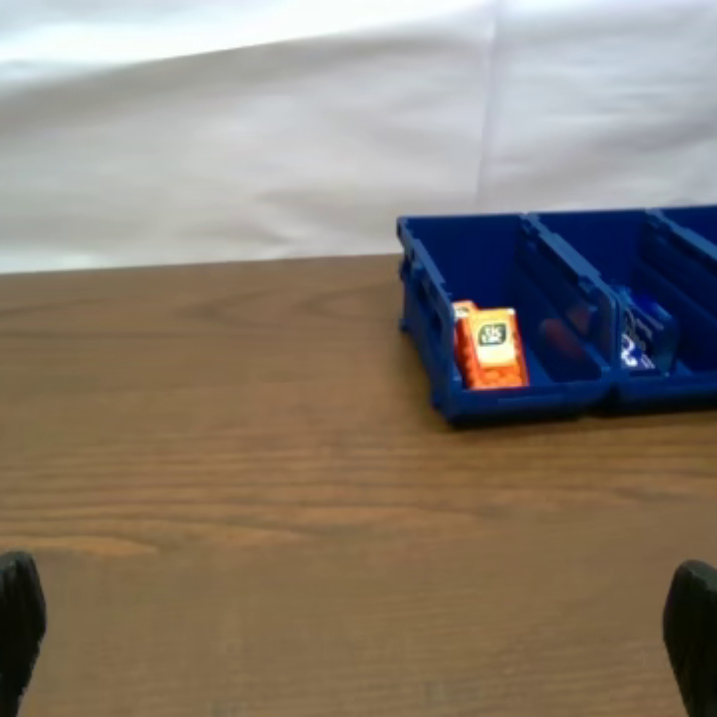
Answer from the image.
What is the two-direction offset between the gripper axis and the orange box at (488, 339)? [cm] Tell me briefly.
You'd move 7.2 centimeters right and 9.3 centimeters down.
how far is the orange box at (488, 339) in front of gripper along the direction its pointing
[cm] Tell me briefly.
The orange box at (488, 339): 29.9 centimeters.
